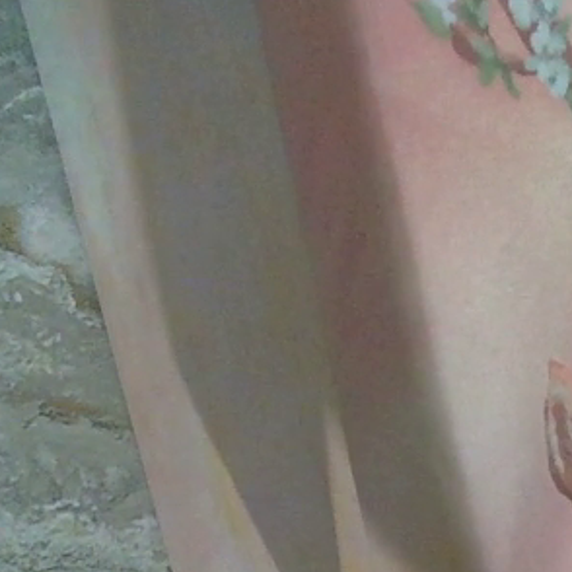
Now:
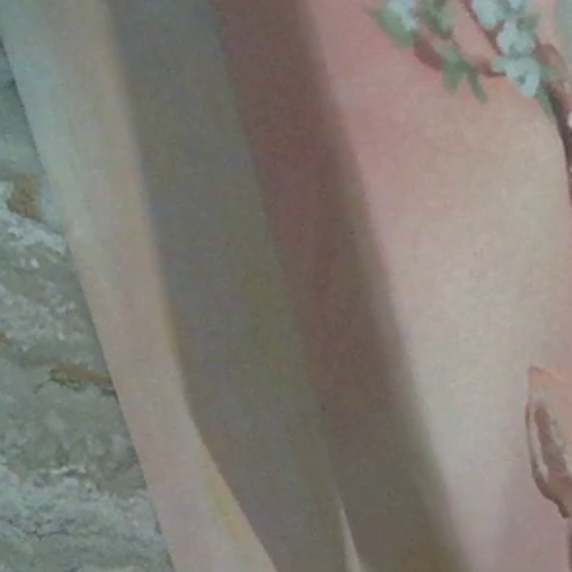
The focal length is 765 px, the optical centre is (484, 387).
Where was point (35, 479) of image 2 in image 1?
[29, 516]
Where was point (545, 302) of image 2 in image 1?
moved
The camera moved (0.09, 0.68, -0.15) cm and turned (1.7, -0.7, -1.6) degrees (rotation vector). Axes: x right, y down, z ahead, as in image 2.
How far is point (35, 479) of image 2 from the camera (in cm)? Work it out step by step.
Match in image 1: (29, 516)
Lens distortion: small
With the camera's turn undone = (29, 516) rotated by (-1.7, 0.7, 1.6) degrees = (36, 526)
Parallax in y = 526 - 479 = 47 px
Pixels from centre = 526 - 387 = 139 px
Depth = (focal length · move down - pixels from centre · move ahead) / parallax = (765 · 0.68 - 139 · (-0.15)) / 47 = (520.2 - (-20.85)) / 47 = 541.05 / 47 = 11.5 cm
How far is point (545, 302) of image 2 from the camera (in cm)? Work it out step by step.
Match in image 1: it moved, so can't triangulate
Estimated depth ≈ 7.4 cm
